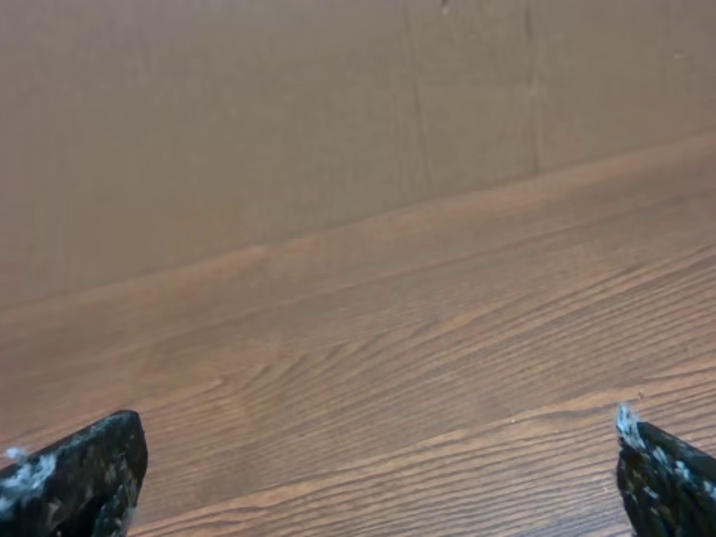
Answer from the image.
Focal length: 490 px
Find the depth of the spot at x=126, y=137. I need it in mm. Approximately 561 millimetres.
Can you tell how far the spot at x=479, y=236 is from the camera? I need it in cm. Its depth is about 52.0 centimetres.
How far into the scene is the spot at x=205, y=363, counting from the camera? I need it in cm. I'd estimate 43.0 centimetres.
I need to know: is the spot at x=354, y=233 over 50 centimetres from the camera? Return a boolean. True
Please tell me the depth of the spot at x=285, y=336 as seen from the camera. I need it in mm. It's roughly 438 millimetres from the lens.
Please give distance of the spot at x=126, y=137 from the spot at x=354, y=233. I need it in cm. Estimated: 27.9 centimetres.
